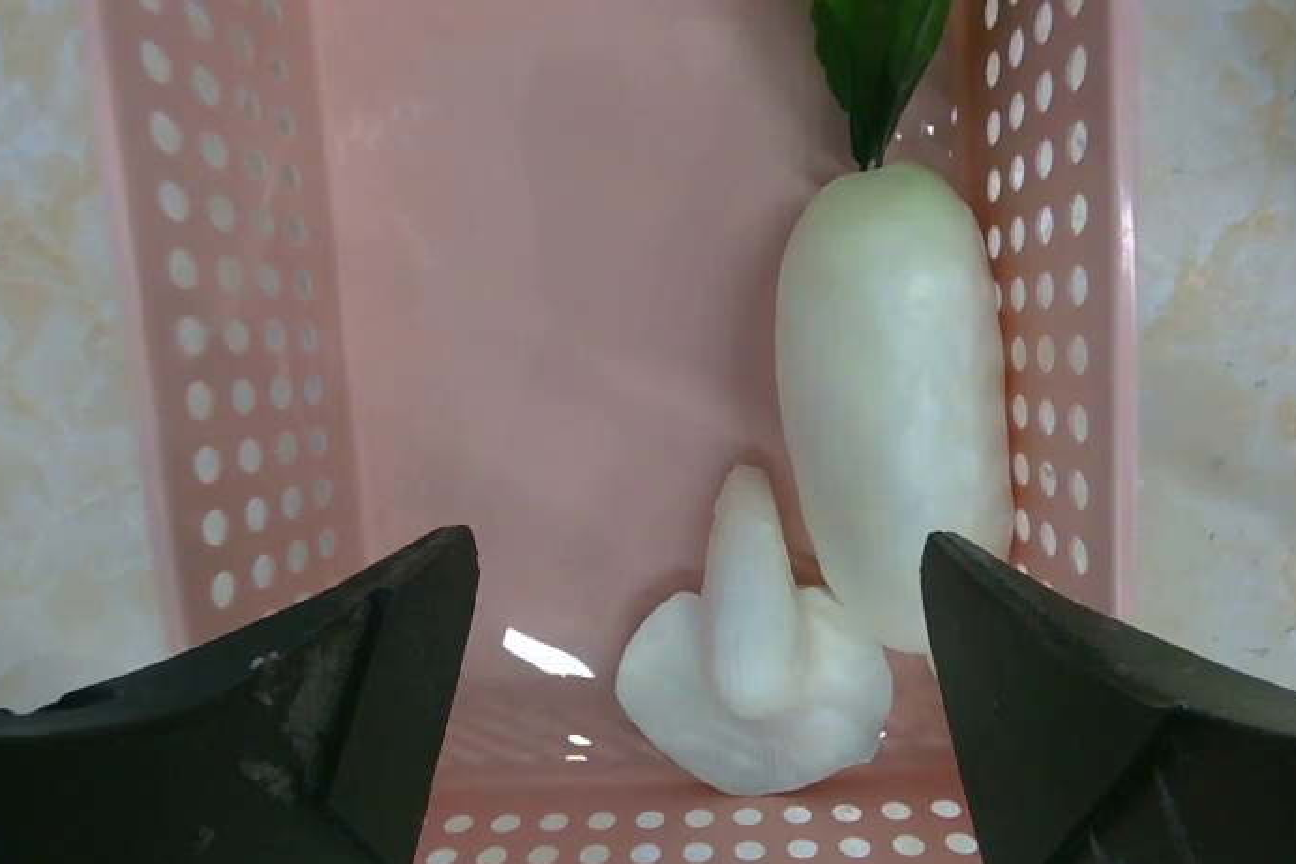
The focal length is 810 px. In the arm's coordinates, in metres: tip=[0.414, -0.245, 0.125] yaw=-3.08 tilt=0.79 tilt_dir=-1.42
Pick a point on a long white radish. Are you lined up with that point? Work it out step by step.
Long white radish: pixel (891, 373)
Where the gripper would land if lowered straight down: (719, 492)
Offset right in the picture ≈ 0.043 m
Offset up in the picture ≈ 0.033 m
Picture right, in the arm's axes = (cos(yaw), sin(yaw)) = (cos(-3.08), sin(-3.08)) = (-0.998, -0.062)
Picture up, in the arm's axes = (-sin(yaw), cos(yaw)) = (0.062, -0.998)
Move = offset right × picture right + offset up × picture up = 0.043 × (-0.998, -0.062) + 0.033 × (0.062, -0.998) = (-0.041, -0.036) m
Goal = tip + move = (0.414, -0.245) + (-0.041, -0.036) = (0.373, -0.281) m
Length of the move = √((-0.041)² + (-0.036)²) = 0.055 m
Lined up (within 0.02 m)? 0.055 ≥ 0.02, so no
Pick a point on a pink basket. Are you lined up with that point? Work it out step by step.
Pink basket: pixel (239, 373)
Where the gripper would land if lowered straight down: (719, 492)
Offset right in the picture ≈ -0.113 m
Offset up in the picture ≈ 0.033 m
Picture right, in the arm's axes = (cos(yaw), sin(yaw)) = (cos(-3.08), sin(-3.08)) = (-0.998, -0.062)
Picture up, in the arm's axes = (-sin(yaw), cos(yaw)) = (0.062, -0.998)
Move = offset right × picture right + offset up × picture up = -0.113 × (-0.998, -0.062) + 0.033 × (0.062, -0.998) = (0.115, -0.026) m
Goal = tip + move = (0.414, -0.245) + (0.115, -0.026) = (0.529, -0.271) m
Length of the move = √(0.115² + (-0.026)²) = 0.118 m
Lined up (within 0.02 m)? 0.118 ≥ 0.02, so no
